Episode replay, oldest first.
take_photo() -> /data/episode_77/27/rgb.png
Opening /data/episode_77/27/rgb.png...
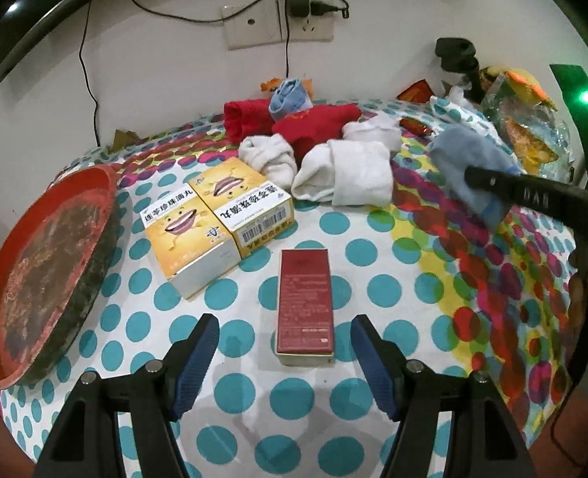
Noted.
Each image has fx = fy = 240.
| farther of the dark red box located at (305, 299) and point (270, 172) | point (270, 172) |
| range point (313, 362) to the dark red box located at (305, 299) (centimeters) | 3 |
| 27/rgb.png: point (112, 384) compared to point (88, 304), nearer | point (112, 384) |
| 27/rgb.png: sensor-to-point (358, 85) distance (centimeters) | 37 |
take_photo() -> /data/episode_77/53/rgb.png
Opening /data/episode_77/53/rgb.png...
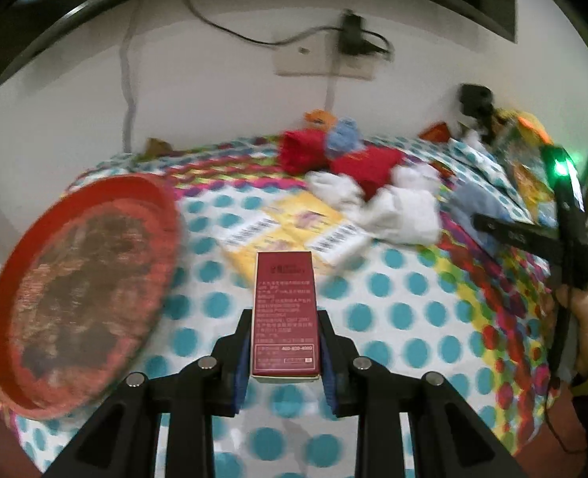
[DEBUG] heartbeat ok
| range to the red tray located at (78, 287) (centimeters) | 18 |
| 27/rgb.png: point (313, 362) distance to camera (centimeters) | 11 |
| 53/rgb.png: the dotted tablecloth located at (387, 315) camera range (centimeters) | 18 |
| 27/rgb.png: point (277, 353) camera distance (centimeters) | 10 |
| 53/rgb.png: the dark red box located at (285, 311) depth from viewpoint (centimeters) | 10 |
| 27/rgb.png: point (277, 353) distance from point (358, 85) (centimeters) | 44 |
